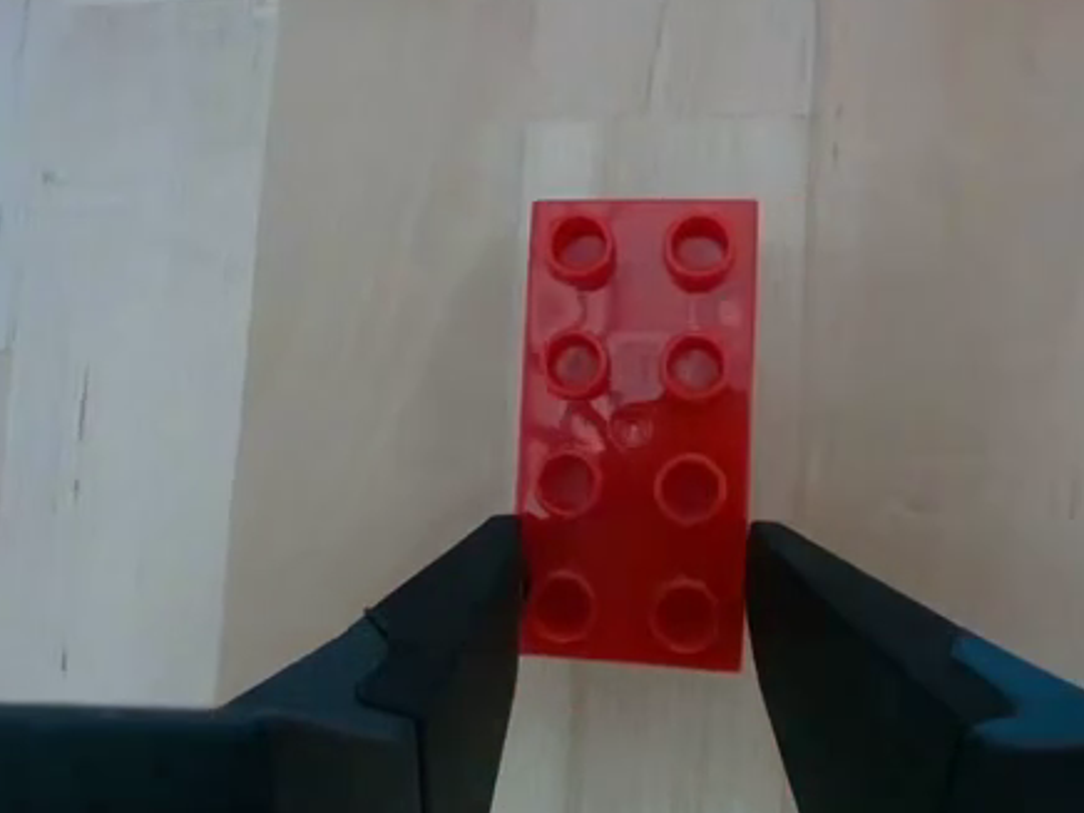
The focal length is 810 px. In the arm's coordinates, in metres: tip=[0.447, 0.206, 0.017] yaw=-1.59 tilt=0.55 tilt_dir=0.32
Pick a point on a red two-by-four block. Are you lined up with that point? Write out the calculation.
Red two-by-four block: pixel (645, 436)
Going straight down, the gripper lands at: (628, 558)
Gap right in the picture ≈ 0.004 m
Gap up in the picture ≈ 0.015 m
Picture right, in the arm's axes = (cos(yaw), sin(yaw)) = (cos(-1.59), sin(-1.59)) = (-0.019, -1.000)
Picture up, in the arm's axes = (-sin(yaw), cos(yaw)) = (1.000, -0.019)
Move = gap right * picture right + gap up * picture up = 0.004 * (-0.019, -1.000) + 0.015 * (1.000, -0.019) = (0.015, -0.004) m
New position = tip + move = (0.447, 0.206) + (0.015, -0.004) = (0.462, 0.202) m
Distance to move = sqrt(0.015^2 + (-0.004)^2) = 0.016 m
Lined up (within 0.02 m)? 0.016 < 0.02, so yes
